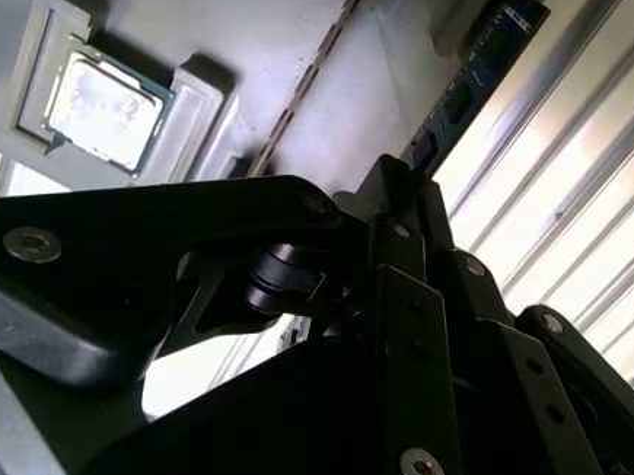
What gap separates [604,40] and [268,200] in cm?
13.9

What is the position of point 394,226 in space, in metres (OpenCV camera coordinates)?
(0.016, -0.002, 0.119)

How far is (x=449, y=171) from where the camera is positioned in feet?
0.691

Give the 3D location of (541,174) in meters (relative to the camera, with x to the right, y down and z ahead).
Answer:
(0.083, -0.023, 0.206)

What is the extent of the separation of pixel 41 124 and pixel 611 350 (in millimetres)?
243

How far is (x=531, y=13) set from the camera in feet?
0.390

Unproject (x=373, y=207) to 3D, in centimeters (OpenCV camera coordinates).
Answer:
(1.3, -0.7, 13.0)

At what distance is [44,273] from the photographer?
0.245 feet

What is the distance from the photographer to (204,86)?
0.192 metres

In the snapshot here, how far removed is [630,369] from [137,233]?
0.777 ft

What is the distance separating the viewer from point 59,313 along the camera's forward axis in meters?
0.071

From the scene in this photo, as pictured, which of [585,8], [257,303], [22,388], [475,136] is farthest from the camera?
[475,136]

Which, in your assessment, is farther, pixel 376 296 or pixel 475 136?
pixel 475 136

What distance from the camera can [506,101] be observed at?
0.637 ft

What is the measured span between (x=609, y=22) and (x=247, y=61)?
121 mm

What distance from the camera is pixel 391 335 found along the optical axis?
8.1 centimetres

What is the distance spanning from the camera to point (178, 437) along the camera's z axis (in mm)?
67

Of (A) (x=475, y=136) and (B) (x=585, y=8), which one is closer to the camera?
(B) (x=585, y=8)

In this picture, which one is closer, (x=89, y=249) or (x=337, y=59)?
(x=89, y=249)

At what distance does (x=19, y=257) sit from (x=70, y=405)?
0.063 feet

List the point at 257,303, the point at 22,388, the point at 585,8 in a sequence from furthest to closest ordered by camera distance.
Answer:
the point at 585,8 > the point at 257,303 > the point at 22,388

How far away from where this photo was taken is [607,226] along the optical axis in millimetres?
212

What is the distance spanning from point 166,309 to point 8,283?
0.061 feet
